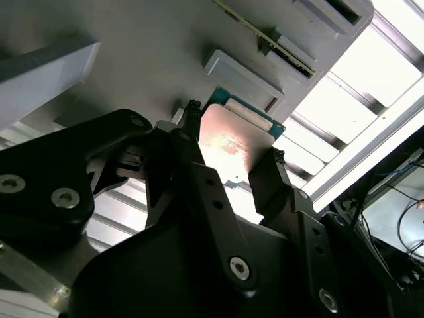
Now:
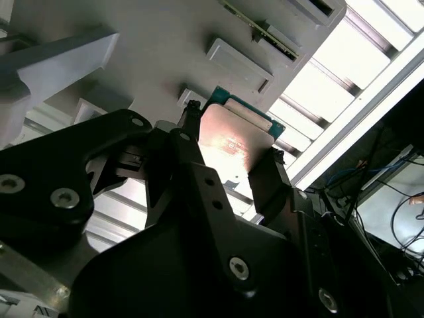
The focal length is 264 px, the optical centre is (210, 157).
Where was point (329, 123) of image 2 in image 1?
[346, 144]
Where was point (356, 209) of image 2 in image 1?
[361, 212]
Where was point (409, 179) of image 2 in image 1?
[417, 183]
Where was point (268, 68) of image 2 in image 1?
[278, 85]
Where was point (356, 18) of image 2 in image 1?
[382, 24]
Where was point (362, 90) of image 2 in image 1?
[386, 108]
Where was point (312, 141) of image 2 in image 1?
[325, 164]
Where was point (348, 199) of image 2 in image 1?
[353, 202]
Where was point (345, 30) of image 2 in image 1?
[370, 39]
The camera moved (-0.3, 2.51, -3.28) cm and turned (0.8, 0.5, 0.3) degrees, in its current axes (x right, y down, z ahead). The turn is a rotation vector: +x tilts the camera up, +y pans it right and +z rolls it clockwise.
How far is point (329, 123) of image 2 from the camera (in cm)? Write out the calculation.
Match in image 1: (346, 144)
Lens distortion: small
With the camera's turn undone = (346, 144) rotated by (-0.8, -0.5, -0.3) degrees = (343, 147)
Disparity in y = 147 - 123 = 24 px
Pixels from centre = 147 - 157 = -10 px
Depth = (focal length * move down - pixels from centre * move ahead) / disparity = (264 * 2.51 - (-10) * (-3.28)) / 24 = (662.64 - 32.8) / 24 = 629.84 / 24 = 26.2 cm
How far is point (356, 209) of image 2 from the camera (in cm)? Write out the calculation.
Match in image 1: (361, 212)
Lens distortion: small
With the camera's turn undone = (361, 212) rotated by (-0.8, -0.5, -0.3) degrees = (359, 215)
Disparity in y = 215 - 209 = 6 px, too small to triangulate
Estimated depth ≈ 123.5 cm
